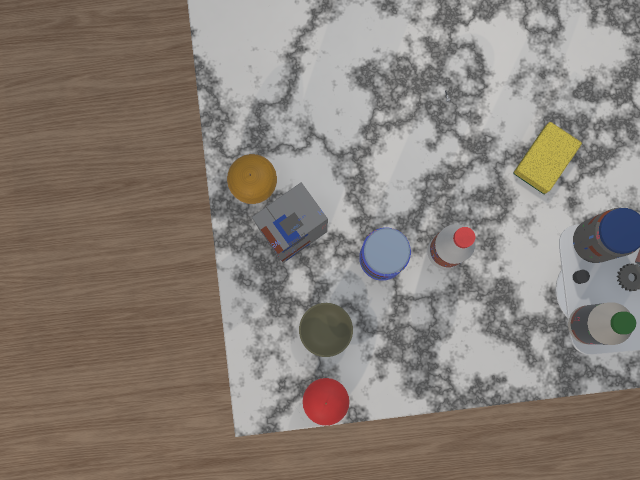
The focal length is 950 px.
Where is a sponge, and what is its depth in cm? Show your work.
Position in the image: (547, 158)
Edge pixels: (529, 184), (565, 132)
Apparent size = √((565 - 529)² + (184 - 132)²) = 63 px
True size ≈ 10.7 cm
Depth = focal length × true size / apparent size = 950 × 10.7 / 63 = 161.3 cm
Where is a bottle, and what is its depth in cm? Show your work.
Position in the image: (601, 324)
Edge pixels: (602, 303), (602, 344)
Apparent size = 344 - 303 = 41 px
True size ≈ 5.6 cm
Depth = focal length × true size / apparent size = 950 × 5.6 / 41 = 129.8 cm
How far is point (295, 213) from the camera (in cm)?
143.6
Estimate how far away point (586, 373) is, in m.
1.589
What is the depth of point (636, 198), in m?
1.619
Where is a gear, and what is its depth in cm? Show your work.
Position in the image: (625, 279)
Edge pixels: (628, 264), (628, 289)
Apparent size = 289 - 264 = 25 px
True size ≈ 3.7 cm
Depth = focal length × true size / apparent size = 950 × 3.7 / 25 = 140.6 cm
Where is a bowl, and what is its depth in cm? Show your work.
Position in the image: (326, 329)
Edge pixels: (299, 330), (352, 330)
Apparent size = 352 - 299 = 53 px
True size ≈ 8.8 cm
Depth = focal length × true size / apparent size = 950 × 8.8 / 53 = 157.7 cm
